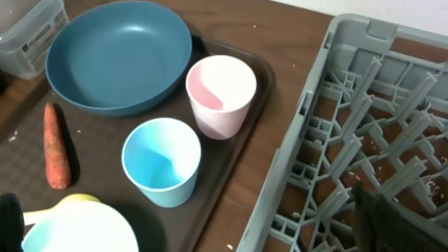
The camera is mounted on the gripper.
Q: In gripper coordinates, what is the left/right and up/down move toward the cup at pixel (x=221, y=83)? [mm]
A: 46 mm to the right / 80 mm down
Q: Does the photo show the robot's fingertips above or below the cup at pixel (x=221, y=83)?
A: Below
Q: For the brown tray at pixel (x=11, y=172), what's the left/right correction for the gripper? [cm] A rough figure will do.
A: 21 cm to the left
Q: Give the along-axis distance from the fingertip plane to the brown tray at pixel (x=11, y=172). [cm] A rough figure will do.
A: 27 cm
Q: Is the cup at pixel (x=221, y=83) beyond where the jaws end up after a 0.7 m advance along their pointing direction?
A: No
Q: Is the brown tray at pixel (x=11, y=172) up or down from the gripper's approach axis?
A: Down
